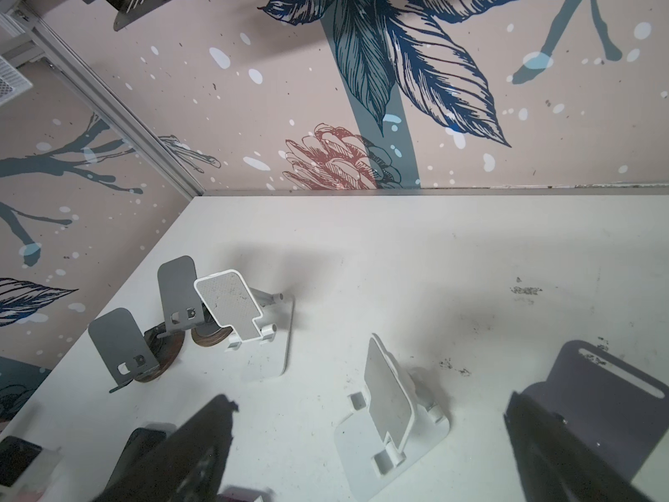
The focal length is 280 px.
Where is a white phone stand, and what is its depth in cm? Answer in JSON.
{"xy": [258, 314], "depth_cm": 35.1}
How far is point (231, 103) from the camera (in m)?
0.519
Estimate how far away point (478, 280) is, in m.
0.351
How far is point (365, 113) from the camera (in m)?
0.445
